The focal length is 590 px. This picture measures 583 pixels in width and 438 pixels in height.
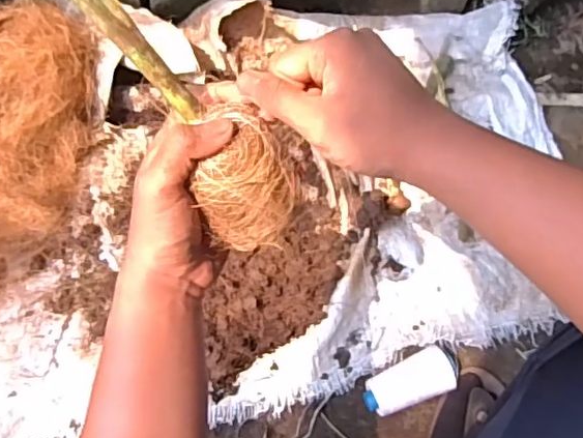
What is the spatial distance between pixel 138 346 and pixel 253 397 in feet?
1.323

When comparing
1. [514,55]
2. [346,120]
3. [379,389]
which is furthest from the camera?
[514,55]

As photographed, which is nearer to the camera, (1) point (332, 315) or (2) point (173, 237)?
(2) point (173, 237)

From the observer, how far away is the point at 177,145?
0.341 meters

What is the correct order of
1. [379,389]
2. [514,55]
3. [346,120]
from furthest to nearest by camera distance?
[514,55] → [379,389] → [346,120]

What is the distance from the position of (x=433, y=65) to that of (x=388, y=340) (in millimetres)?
426

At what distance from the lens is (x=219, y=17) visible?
0.869 m

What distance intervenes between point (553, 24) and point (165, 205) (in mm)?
867

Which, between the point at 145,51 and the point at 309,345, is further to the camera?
the point at 309,345

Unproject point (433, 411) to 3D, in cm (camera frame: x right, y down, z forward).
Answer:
(18.0, 24.4, 75.1)

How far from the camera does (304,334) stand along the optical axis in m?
0.771

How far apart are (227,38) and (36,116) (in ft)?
1.022

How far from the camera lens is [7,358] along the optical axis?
74.2 cm

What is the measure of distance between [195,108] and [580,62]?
82.2cm

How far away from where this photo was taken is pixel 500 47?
955 millimetres

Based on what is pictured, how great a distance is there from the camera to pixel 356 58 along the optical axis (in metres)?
0.343

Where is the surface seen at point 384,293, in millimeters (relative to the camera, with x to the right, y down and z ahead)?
(128, 103, 817)

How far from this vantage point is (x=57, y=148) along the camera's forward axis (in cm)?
79.3

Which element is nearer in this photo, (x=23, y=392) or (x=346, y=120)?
(x=346, y=120)

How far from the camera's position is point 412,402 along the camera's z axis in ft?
2.368

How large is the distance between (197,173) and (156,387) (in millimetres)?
135

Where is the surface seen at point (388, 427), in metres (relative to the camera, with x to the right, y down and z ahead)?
(0.122, 0.260, 0.740)

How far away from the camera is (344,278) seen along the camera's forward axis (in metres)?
0.800
